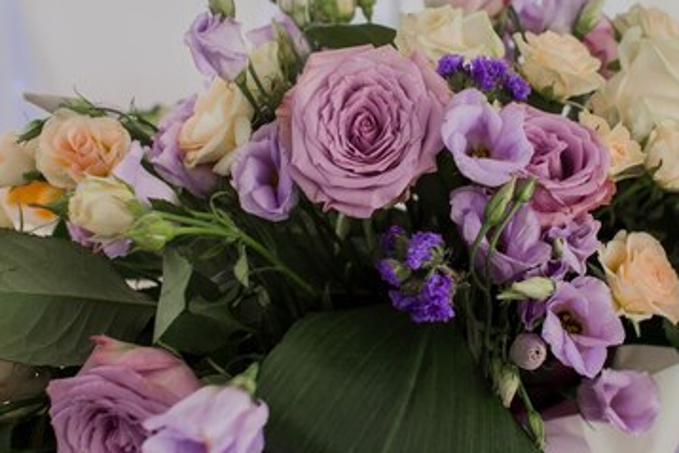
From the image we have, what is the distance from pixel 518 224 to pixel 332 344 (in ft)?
0.33

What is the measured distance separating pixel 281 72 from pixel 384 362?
6.2 inches

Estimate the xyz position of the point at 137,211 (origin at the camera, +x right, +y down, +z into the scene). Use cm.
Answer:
(-9, -1, 46)

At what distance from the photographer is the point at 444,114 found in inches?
18.2

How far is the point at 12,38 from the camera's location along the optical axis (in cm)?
259

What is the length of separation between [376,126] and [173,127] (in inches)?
4.3

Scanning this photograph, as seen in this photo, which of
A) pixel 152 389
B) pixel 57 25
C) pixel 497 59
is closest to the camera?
pixel 152 389

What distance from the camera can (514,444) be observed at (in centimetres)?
46

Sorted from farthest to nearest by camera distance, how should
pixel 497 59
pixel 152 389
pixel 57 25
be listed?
pixel 57 25 > pixel 497 59 > pixel 152 389

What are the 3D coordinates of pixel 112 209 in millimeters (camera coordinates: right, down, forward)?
(-97, -8, 463)

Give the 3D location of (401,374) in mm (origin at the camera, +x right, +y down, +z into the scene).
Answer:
(28, 66, 471)

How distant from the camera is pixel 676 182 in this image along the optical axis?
523 mm

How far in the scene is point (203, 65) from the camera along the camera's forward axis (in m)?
0.55

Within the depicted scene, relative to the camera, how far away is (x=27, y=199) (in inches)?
24.2

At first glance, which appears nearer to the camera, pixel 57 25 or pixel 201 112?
pixel 201 112

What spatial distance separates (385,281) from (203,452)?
15cm

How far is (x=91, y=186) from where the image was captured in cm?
47

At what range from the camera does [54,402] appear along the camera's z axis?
0.44m

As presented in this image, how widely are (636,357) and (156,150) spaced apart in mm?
274

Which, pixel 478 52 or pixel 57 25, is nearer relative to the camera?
pixel 478 52

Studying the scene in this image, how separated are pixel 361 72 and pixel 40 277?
0.57 feet

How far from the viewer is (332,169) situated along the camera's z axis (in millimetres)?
449
